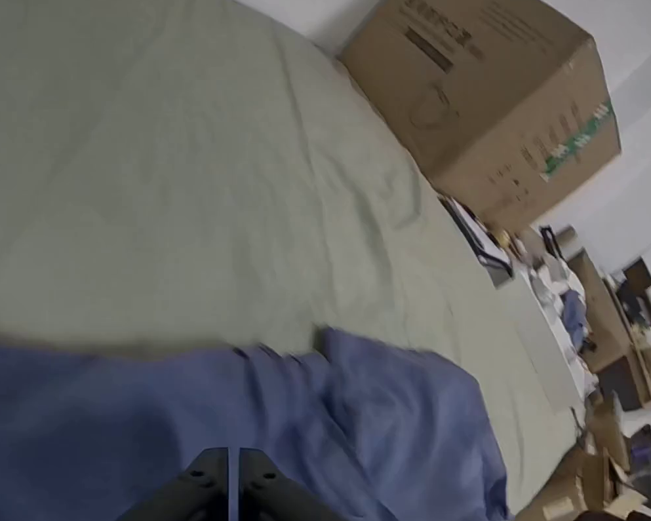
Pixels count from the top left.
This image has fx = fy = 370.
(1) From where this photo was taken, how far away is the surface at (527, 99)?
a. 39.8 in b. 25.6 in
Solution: b
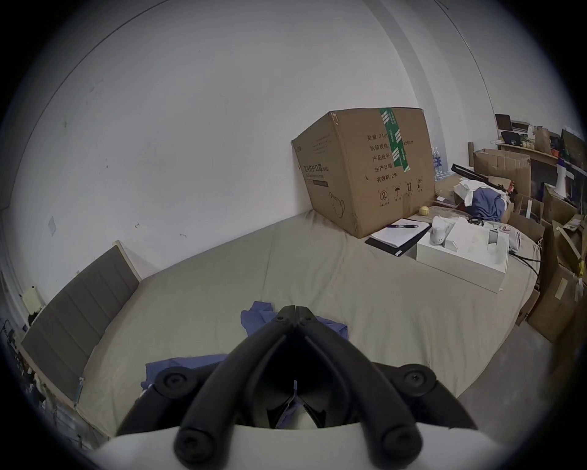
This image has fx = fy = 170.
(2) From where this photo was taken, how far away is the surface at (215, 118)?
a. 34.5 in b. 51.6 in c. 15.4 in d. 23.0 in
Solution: a
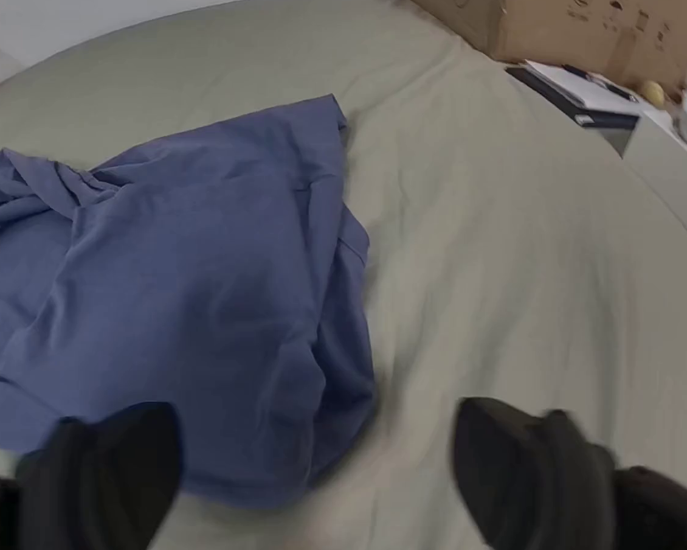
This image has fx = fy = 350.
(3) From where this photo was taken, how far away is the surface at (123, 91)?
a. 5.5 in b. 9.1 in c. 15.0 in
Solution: c
